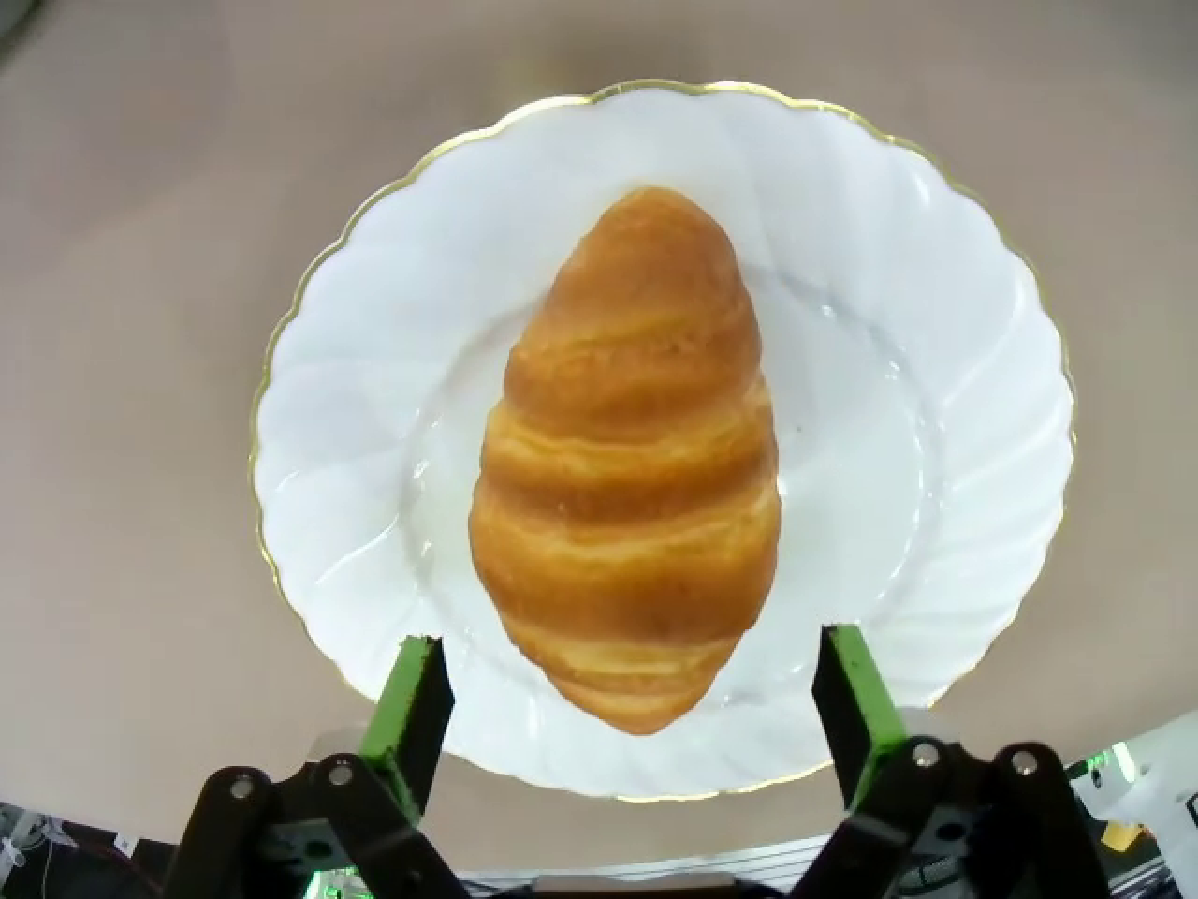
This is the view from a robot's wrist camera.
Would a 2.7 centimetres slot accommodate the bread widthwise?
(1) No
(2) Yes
(1) No
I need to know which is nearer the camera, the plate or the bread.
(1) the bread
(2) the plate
(1) the bread
